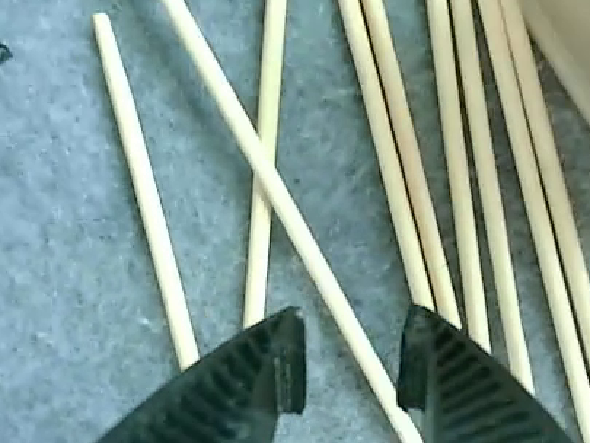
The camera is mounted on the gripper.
The distance from the camera to the loose chopsticks at (366, 69) is 7.2 inches.
From the viewpoint of this photo, the spot at (498, 93) is 7.3 inches away.
From the viewpoint of this photo, the spot at (121, 255) is 7.3 inches away.
Between the loose chopsticks at (366, 69) and the spot at (121, 255), the distance is 3.4 inches.
From where the picture was taken, the spot at (112, 40) is about 7.1 inches away.
